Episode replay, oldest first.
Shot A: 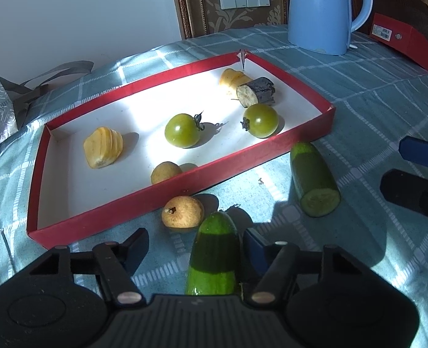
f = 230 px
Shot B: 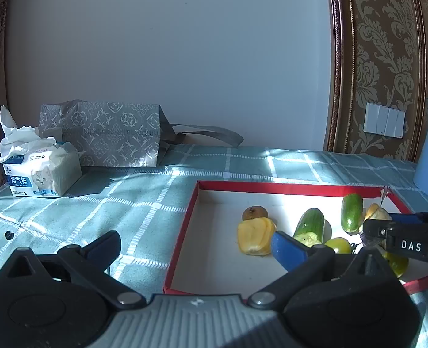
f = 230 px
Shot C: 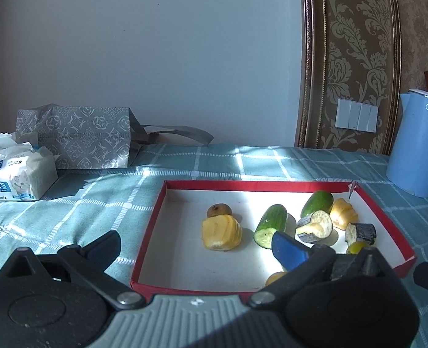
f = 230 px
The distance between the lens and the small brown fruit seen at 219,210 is 273 millimeters.
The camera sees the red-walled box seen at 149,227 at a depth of 233 millimeters.
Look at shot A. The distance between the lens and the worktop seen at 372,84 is 316 millimeters.
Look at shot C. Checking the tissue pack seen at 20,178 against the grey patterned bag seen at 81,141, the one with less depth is the tissue pack.
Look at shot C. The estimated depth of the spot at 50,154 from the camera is 349 millimeters.
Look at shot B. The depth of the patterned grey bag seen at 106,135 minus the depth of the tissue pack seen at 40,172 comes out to 118 millimeters.
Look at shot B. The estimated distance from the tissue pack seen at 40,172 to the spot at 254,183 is 335 millimeters.
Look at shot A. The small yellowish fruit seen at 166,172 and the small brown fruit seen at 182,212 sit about 38 millimeters from each other.
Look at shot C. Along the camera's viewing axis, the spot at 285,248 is 116 millimeters out.
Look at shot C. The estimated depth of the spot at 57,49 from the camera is 561 millimeters.
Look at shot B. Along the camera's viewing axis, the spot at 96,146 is 401 millimeters out.
